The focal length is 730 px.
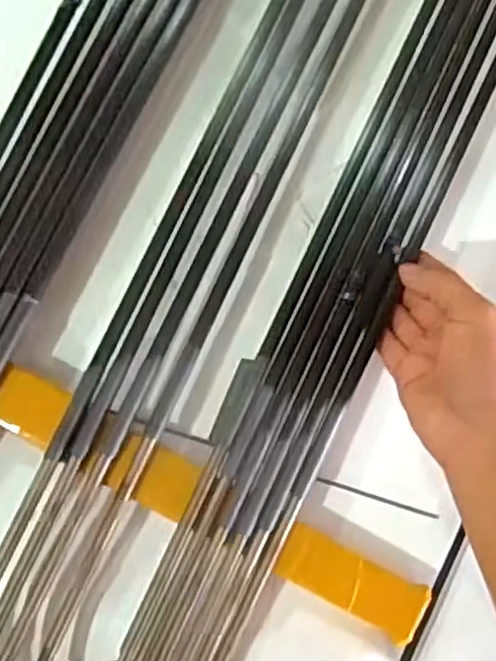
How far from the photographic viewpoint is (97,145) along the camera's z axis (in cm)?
51.7

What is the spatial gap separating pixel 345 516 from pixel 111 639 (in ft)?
0.57

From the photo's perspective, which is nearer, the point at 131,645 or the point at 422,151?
the point at 131,645

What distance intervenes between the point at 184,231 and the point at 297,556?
228 millimetres

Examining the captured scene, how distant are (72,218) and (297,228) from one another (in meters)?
0.15

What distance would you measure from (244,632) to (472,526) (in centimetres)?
16.2

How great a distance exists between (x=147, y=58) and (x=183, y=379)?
0.22 metres

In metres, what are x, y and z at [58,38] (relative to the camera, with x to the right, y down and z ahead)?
(-0.123, -0.192, 0.518)

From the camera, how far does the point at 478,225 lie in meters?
0.54

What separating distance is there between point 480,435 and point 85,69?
354 mm

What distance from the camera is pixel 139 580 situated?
0.48m

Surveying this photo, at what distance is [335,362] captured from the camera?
48.5 centimetres

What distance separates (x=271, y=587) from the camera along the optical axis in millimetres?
465

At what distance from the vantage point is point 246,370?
1.578 ft

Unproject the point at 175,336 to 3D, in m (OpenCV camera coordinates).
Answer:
(-0.047, 0.005, 0.490)

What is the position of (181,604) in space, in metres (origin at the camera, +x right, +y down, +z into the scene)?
(-0.041, 0.171, 0.449)

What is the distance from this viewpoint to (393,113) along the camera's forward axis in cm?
51.8

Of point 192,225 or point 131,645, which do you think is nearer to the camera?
point 131,645

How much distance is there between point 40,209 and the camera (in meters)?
0.50

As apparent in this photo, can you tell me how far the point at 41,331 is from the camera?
50.7 centimetres
